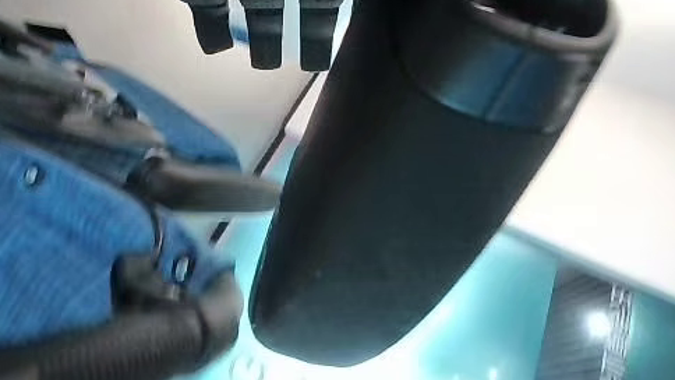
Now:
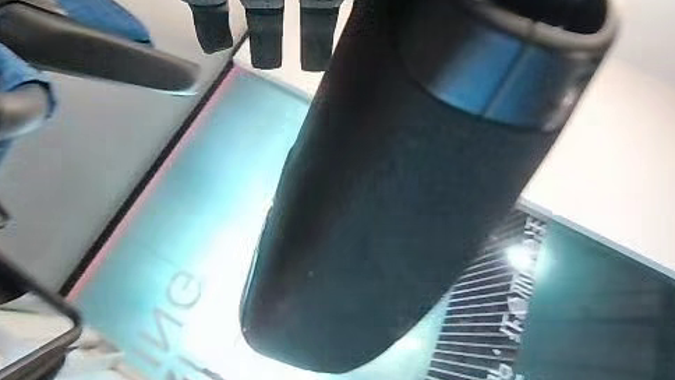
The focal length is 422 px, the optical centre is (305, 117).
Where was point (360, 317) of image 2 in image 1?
on the gripper
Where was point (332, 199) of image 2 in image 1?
on the gripper
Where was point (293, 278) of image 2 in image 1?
on the gripper
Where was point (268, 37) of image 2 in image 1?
on the gripper
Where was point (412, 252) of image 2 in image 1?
on the gripper
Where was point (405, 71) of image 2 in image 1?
on the gripper
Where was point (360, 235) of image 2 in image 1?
on the gripper
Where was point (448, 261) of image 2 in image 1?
on the gripper
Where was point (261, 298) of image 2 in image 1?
on the gripper
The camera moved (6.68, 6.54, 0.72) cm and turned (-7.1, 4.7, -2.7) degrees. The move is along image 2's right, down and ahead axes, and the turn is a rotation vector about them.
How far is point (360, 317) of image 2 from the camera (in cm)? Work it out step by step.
In image 1: it moves with the camera, so can't triangulate
Depth ≈ 7.2 cm
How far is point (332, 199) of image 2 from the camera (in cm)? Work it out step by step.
In image 1: it moves with the camera, so can't triangulate
Depth ≈ 6.1 cm
